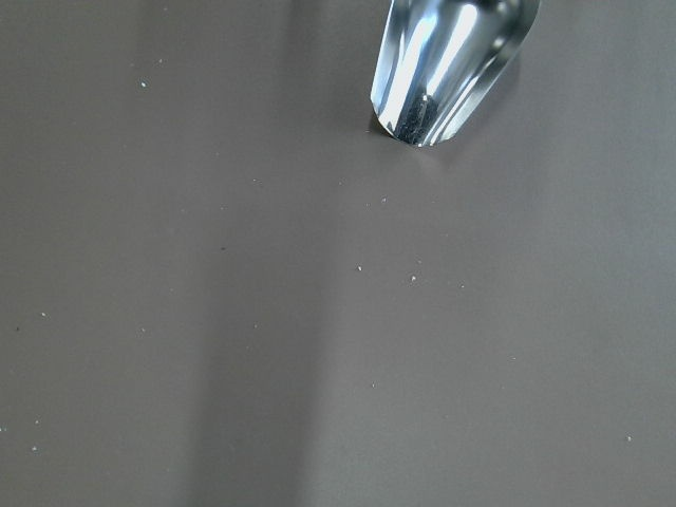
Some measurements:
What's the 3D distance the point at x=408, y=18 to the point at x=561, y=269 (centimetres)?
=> 21.0
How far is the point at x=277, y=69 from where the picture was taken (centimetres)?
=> 38.0
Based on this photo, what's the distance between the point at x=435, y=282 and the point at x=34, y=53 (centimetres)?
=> 37.1
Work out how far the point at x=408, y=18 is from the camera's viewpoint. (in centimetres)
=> 33.9
